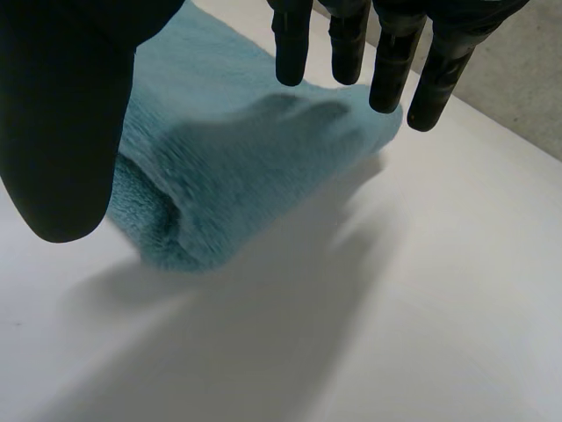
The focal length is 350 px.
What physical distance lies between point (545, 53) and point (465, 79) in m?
0.11

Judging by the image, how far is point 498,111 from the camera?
0.59m

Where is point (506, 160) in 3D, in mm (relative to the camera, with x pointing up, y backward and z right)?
(61, -440, 293)

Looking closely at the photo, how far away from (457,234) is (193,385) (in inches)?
8.27

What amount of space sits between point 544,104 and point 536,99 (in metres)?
0.01

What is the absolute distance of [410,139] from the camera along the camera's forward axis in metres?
0.35

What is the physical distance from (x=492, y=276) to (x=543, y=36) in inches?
19.37

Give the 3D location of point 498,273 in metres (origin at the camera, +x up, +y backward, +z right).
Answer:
(-0.045, -0.236, 0.152)

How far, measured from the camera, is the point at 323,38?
54.6 centimetres

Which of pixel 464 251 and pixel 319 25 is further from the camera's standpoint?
pixel 319 25

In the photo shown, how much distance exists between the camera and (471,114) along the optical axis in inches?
21.75

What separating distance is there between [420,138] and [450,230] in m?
0.15

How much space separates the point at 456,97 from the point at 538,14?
0.504ft

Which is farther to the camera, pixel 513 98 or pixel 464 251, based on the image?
pixel 513 98

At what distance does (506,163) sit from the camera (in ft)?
1.42

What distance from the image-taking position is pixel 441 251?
23.1 centimetres

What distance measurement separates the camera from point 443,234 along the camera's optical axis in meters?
0.25

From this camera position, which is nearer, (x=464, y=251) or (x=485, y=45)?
(x=464, y=251)

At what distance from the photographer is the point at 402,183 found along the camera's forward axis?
0.902 ft

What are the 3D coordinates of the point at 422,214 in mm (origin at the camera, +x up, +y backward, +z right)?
(-5, -254, 106)

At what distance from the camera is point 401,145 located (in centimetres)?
33.3
